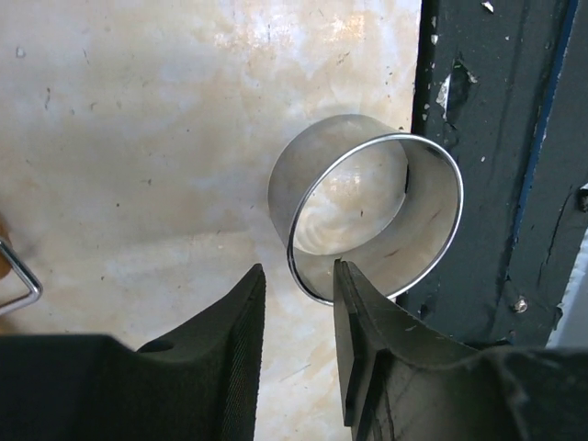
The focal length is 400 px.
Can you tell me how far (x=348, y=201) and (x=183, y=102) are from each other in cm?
8.0

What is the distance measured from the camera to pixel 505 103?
0.563ft

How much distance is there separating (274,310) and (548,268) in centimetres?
16.4

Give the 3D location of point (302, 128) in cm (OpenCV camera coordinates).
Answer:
(0.3, -3.6, 15.4)

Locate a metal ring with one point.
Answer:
(368, 207)

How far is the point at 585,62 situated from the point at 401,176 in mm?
95

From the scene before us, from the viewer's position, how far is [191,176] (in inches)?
5.92

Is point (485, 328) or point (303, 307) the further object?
point (485, 328)

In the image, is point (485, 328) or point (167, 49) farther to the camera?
point (485, 328)

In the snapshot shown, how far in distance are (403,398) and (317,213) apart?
0.405 ft

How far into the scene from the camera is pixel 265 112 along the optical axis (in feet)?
0.482

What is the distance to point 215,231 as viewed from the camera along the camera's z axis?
16.4 centimetres

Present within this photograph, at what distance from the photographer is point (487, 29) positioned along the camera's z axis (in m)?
0.154

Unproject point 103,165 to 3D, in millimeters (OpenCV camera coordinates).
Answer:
(-66, -19, 140)

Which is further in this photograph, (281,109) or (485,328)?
(485,328)

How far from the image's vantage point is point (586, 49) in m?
0.167

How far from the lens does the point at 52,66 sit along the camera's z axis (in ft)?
0.400

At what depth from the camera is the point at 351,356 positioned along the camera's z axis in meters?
0.101
